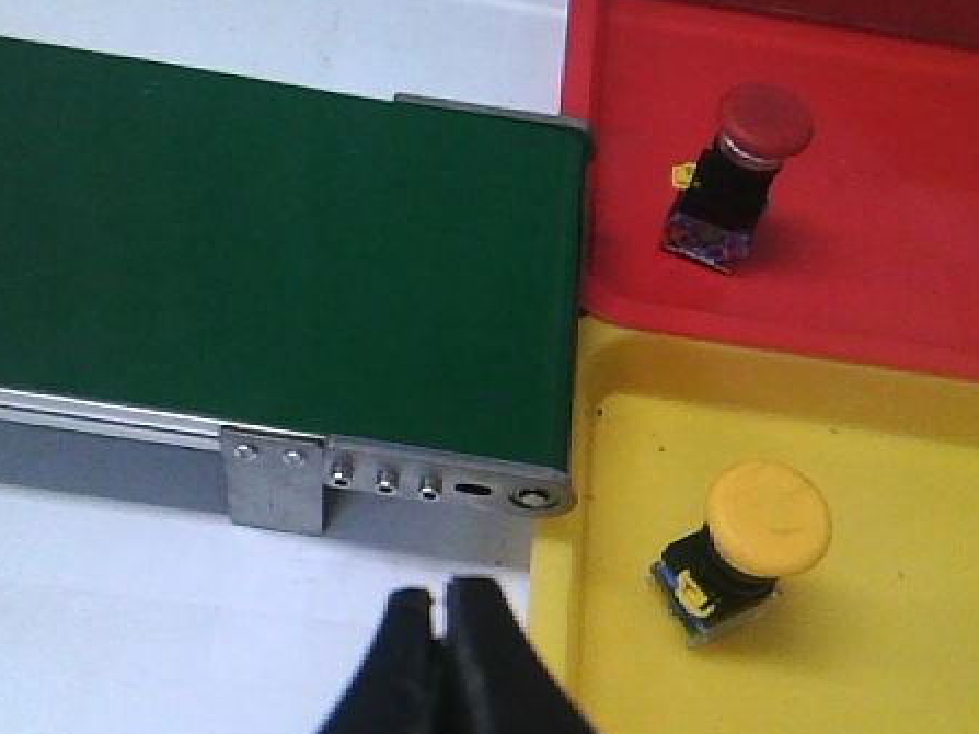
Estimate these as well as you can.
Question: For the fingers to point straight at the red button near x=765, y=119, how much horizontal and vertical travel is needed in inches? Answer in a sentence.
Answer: For a straight-on approach to the red button near x=765, y=119, shift the end effector 4.7 inches to the right and 0.7 inches up.

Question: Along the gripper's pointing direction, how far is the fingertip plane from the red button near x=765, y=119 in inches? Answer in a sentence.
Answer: Counting only the direction the gripper points, the red button near x=765, y=119 is ahead of the jaw tips by 12.7 inches.

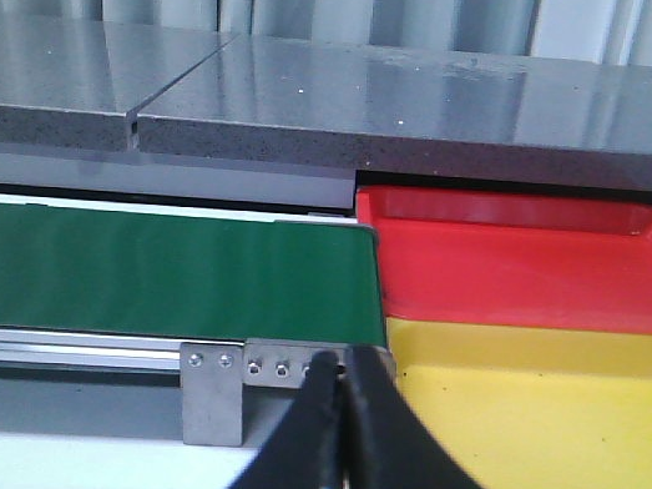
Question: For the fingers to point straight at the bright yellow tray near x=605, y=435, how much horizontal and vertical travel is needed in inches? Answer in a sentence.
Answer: For a straight-on approach to the bright yellow tray, shift the end effector 6.1 inches to the right and 6.9 inches down.

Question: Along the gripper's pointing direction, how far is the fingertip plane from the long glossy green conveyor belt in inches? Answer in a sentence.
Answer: Counting only the direction the gripper points, the long glossy green conveyor belt is ahead of the jaw tips by 9.7 inches.

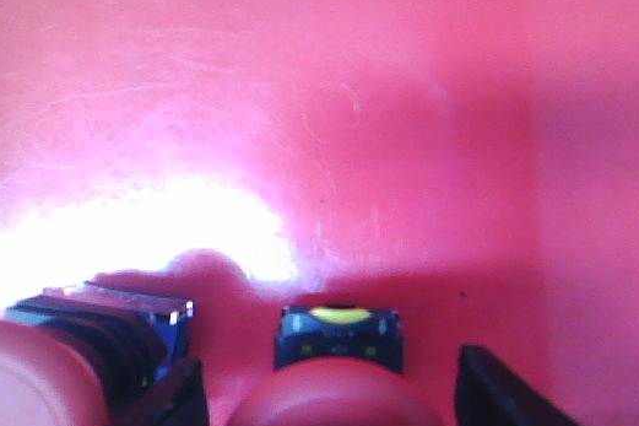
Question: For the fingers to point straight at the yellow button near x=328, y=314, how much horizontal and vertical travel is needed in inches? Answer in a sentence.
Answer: For a straight-on approach to the yellow button near x=328, y=314, shift the end effector 0.1 inches to the left and 0.1 inches up.

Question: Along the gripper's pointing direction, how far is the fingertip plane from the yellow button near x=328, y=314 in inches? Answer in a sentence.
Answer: Counting only the direction the gripper points, the yellow button near x=328, y=314 is ahead of the jaw tips by 1.1 inches.

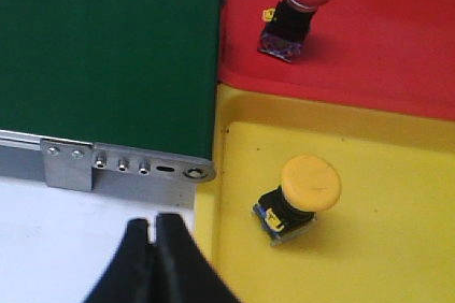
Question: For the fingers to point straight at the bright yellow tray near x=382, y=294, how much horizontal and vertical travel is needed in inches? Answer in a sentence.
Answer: For a straight-on approach to the bright yellow tray, shift the end effector 6.1 inches to the right and 6.9 inches down.

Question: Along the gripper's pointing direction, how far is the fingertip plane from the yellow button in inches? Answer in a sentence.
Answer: Counting only the direction the gripper points, the yellow button is ahead of the jaw tips by 7.7 inches.

